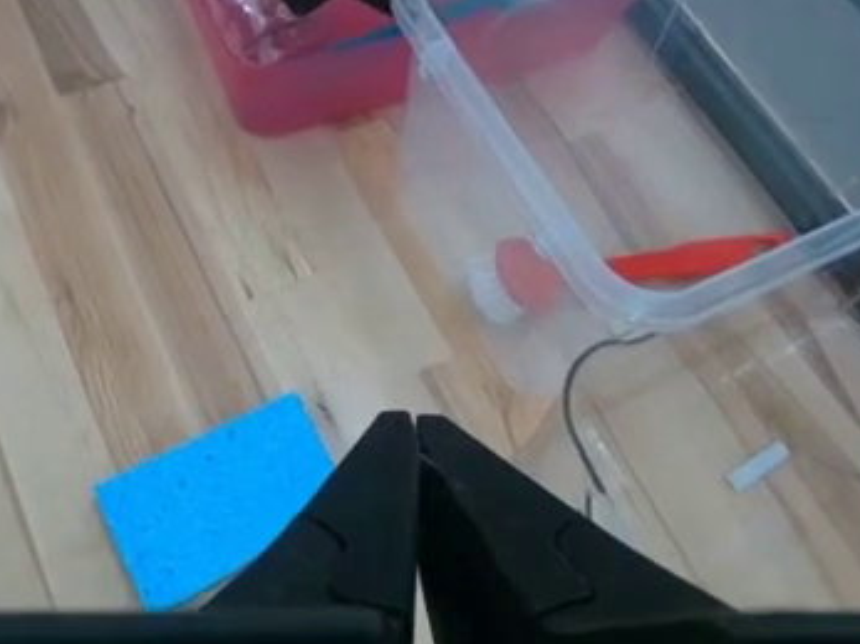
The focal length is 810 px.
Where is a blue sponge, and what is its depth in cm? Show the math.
Location: (197, 511)
Opposite edges: (119, 553), (325, 455)
Size in pixels = √((325 − 119)² + (553 − 455)²) = 228 px
Physical size ≈ 10.1 cm
Distance = focal length × physical size ÷ size in pixels = 810 × 10.1 ÷ 228 = 35.9 cm
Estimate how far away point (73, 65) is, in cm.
46.8
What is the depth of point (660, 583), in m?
0.063
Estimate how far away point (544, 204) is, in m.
0.288
